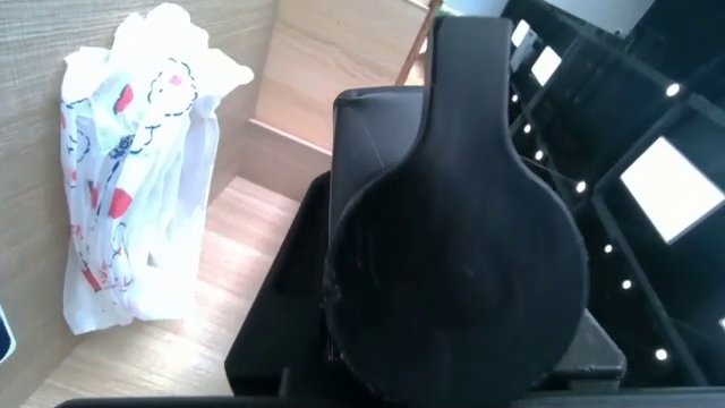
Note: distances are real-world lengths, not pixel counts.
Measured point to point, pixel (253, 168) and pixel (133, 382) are 46.8 centimeters apart.
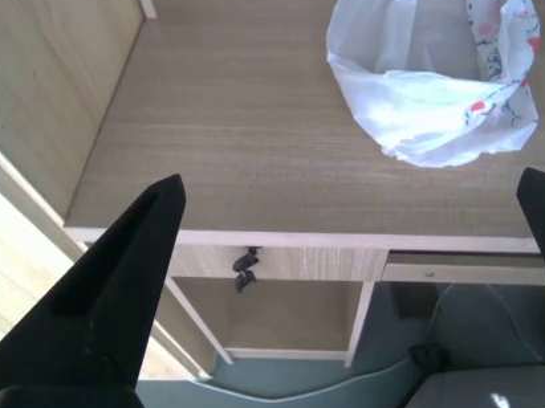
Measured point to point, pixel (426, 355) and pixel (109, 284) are 106.9 centimeters apart.
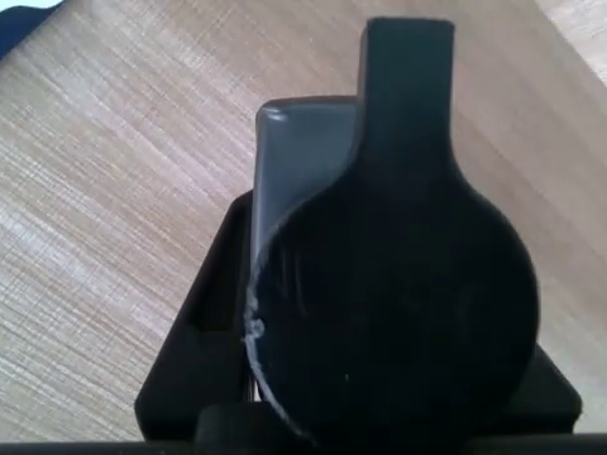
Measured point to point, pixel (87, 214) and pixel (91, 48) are 9.1 centimeters apart.
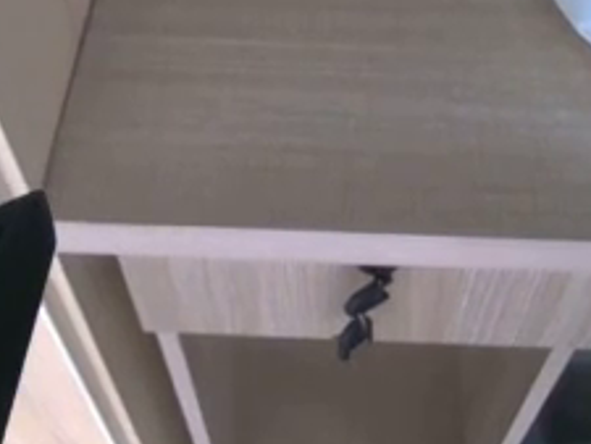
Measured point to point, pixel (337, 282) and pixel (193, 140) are 11.6 centimeters apart.
